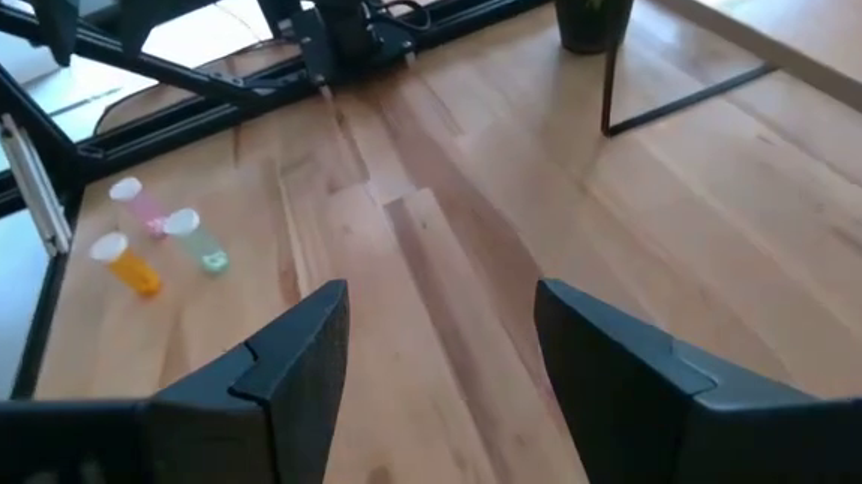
Measured at the fingertips, my distance to the white cap located at <110, 246> is 377 millimetres.
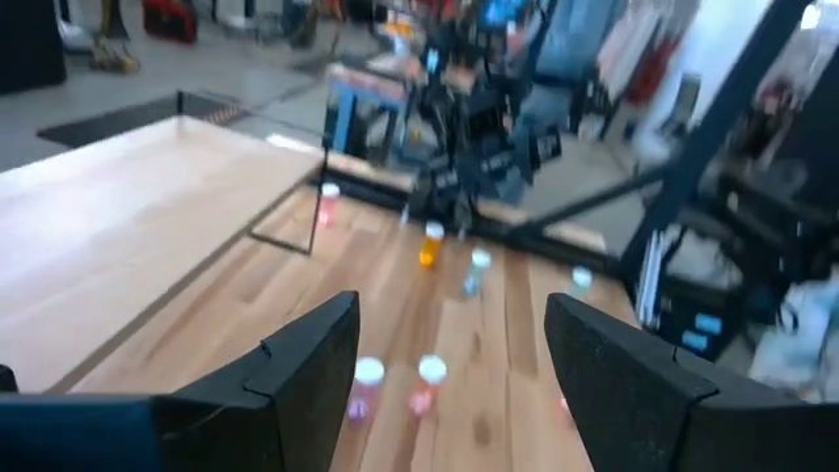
Measured at the fingertips, my distance to the pink white-capped bottle located at <369, 379> is 300 millimetres.
